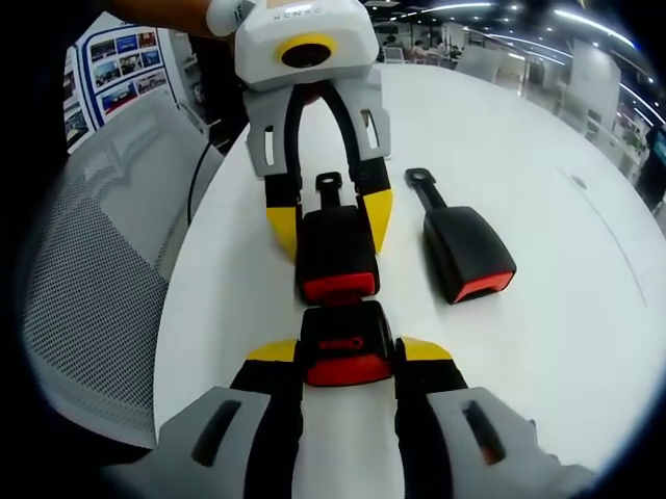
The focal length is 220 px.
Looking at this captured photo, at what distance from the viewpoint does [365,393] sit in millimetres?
107

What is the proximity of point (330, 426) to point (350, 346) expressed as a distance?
2.16 inches

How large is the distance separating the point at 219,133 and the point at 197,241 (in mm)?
1445

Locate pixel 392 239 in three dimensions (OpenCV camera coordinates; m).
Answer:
(0.043, -0.005, 0.177)

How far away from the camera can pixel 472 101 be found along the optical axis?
474 mm

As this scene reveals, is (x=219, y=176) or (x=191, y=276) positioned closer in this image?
(x=191, y=276)

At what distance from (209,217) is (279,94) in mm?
180

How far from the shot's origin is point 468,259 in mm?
123

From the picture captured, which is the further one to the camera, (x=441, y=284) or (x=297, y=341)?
(x=441, y=284)

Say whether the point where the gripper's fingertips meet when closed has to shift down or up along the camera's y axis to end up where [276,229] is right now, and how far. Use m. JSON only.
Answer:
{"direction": "up", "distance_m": 0.073}

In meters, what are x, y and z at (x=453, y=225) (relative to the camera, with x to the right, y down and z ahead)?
(0.082, -0.015, 0.145)

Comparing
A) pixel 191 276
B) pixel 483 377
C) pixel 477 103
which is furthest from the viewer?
pixel 477 103

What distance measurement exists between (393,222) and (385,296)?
0.072 meters

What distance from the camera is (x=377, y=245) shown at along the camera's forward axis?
0.167 meters

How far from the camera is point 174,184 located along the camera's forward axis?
26.8cm

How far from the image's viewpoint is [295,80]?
101 millimetres

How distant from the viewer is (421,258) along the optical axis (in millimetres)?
162

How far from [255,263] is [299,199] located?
0.230ft

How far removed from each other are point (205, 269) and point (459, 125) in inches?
18.50

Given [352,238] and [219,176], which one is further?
[219,176]

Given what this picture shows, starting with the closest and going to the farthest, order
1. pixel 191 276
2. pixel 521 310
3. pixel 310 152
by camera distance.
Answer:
pixel 521 310 → pixel 191 276 → pixel 310 152

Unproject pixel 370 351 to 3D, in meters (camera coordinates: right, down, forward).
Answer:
(0.015, 0.054, 0.101)

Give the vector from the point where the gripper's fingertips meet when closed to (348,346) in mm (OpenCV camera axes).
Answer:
(0, -10, -22)

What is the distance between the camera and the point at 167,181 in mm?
256

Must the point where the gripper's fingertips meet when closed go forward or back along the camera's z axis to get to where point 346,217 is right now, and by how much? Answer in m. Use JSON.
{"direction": "forward", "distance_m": 0.034}

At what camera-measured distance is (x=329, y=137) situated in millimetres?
324

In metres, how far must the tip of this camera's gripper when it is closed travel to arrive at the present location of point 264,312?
0.064
